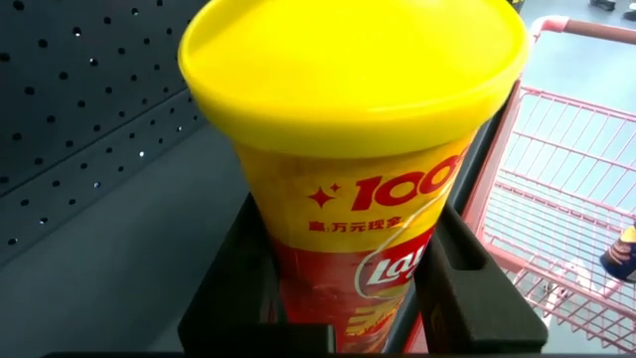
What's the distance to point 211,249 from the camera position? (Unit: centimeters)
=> 26.9 cm
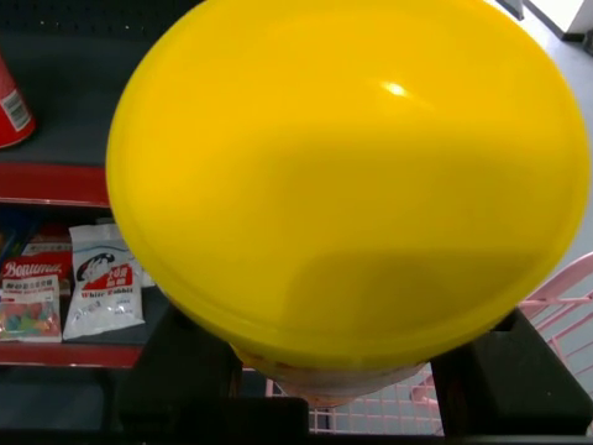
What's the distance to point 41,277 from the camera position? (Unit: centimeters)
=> 73.1 cm
